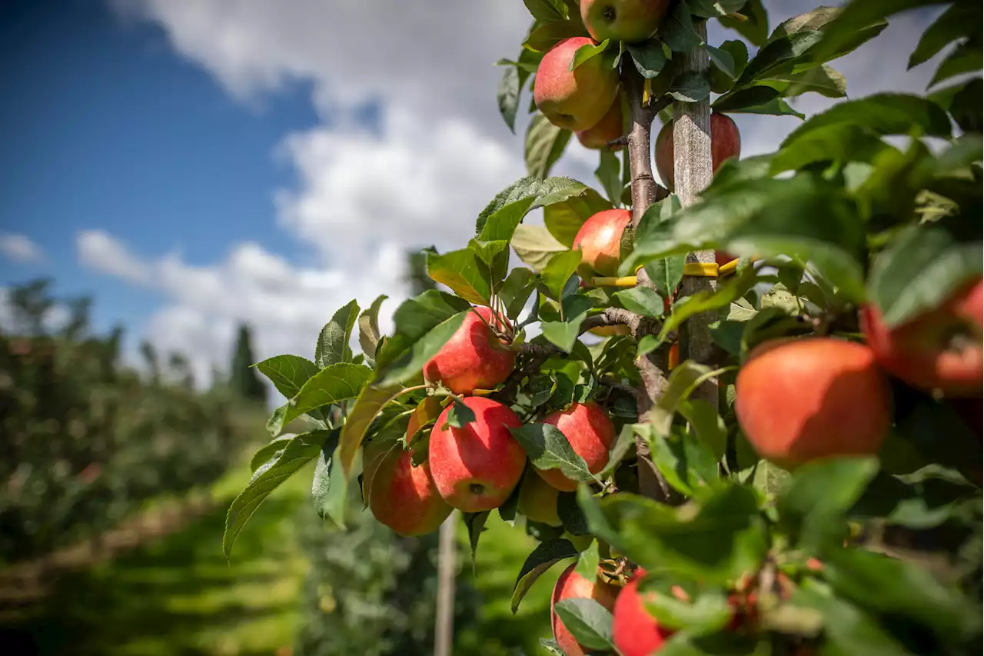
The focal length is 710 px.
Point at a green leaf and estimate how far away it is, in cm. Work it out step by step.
Pixel: (882, 118)
Opposite edges: (786, 137), (945, 113)
Size in pixels = √((945 − 786)² + (137 − 113)²) = 161 px
Actual size ≈ 8.2 cm
Depth = focal length × actual size ÷ size in pixels = 710 × 8.2 ÷ 161 = 36.2 cm
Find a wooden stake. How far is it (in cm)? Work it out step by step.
Pixel: (688, 195)
Opposite edges: (694, 27), (703, 399)
Size in pixels = √((703 − 694)² + (399 − 27)²) = 372 px
Actual size ≈ 27.1 cm
Depth = focal length × actual size ÷ size in pixels = 710 × 27.1 ÷ 372 = 51.7 cm
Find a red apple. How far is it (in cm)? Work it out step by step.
Pixel: (812, 400)
Opposite edges: (735, 396), (889, 404)
Size in pixels = √((889 − 735)² + (404 − 396)²) = 154 px
Actual size ≈ 7.6 cm
Depth = focal length × actual size ÷ size in pixels = 710 × 7.6 ÷ 154 = 35.0 cm
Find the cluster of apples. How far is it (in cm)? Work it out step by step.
Pixel: (477, 443)
Opposite edges: (371, 508), (591, 402)
Size in pixels = √((591 − 371)² + (508 − 402)²) = 244 px
Actual size ≈ 18.3 cm
Depth = focal length × actual size ÷ size in pixels = 710 × 18.3 ÷ 244 = 53.2 cm
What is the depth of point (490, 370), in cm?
52.9
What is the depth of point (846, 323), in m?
0.386
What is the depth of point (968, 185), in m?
0.339
